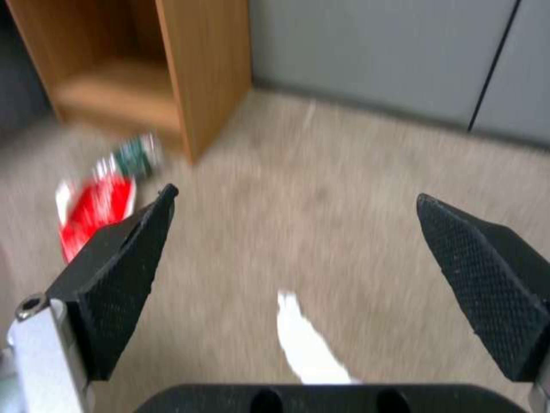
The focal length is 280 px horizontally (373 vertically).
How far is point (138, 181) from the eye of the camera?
0.50 m

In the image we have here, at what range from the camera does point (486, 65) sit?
0.54 meters

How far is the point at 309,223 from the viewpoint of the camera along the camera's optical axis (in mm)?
434

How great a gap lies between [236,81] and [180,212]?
305 mm

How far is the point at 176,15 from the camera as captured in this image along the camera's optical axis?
0.47 meters

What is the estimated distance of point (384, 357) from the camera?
1.035ft

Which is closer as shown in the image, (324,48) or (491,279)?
(491,279)

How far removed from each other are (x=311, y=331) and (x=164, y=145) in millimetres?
403

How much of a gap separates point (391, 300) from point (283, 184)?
0.22 metres

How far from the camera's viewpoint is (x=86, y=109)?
0.60 metres

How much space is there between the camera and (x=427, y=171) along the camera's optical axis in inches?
19.63

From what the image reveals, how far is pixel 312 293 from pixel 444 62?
47.1 centimetres

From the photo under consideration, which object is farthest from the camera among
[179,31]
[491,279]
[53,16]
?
[53,16]

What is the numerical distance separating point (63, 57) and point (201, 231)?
20.51 inches

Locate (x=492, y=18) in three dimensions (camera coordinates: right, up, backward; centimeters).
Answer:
(39.3, 25.7, -50.3)

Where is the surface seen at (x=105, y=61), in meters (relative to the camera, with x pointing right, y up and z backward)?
(-0.441, 0.283, -0.715)

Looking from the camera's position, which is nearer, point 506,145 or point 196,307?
point 196,307

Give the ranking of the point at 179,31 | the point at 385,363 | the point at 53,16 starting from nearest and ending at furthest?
the point at 385,363 < the point at 179,31 < the point at 53,16

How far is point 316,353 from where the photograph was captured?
315mm

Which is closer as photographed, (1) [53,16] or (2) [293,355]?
(2) [293,355]

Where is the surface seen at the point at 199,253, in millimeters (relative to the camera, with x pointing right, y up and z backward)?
(-111, -51, -406)

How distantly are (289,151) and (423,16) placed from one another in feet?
1.08

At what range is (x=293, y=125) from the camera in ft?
1.94
